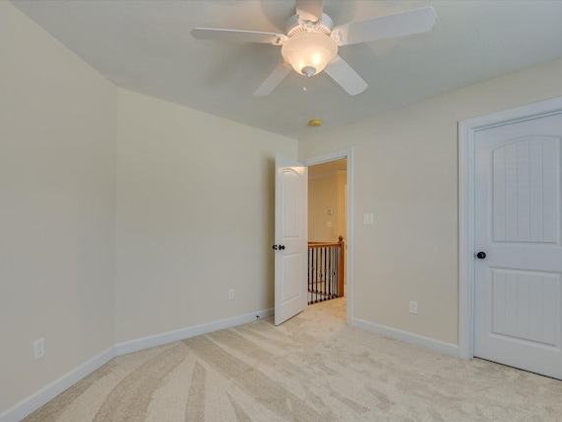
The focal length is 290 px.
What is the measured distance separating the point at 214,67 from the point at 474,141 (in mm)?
2289

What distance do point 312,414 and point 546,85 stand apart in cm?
285

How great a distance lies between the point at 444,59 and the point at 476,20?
42 cm

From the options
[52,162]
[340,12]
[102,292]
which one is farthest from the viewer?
[102,292]

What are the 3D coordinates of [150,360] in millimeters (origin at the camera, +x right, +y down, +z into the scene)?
(-1103, 1263, 2493)

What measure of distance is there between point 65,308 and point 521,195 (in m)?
3.56

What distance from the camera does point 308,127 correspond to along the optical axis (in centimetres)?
362

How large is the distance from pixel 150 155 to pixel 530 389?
11.7 ft

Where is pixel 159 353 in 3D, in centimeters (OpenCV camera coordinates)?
(-108, 127, 263)

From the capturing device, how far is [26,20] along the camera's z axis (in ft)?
5.78

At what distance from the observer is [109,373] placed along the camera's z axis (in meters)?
2.29

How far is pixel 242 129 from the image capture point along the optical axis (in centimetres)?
355

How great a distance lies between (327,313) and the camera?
3.83m

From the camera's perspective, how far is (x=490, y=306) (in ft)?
8.11

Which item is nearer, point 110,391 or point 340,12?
point 340,12

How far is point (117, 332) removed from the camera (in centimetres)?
262

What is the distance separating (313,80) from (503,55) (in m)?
1.36

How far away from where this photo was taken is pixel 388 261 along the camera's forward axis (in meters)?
3.09

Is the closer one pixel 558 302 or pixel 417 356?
pixel 558 302

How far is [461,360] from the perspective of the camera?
249 cm

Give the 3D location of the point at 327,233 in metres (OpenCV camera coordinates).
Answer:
(1.04, 0.50, 6.50)

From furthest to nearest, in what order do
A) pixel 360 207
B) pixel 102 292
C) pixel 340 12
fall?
1. pixel 360 207
2. pixel 102 292
3. pixel 340 12

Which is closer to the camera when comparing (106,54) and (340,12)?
(340,12)
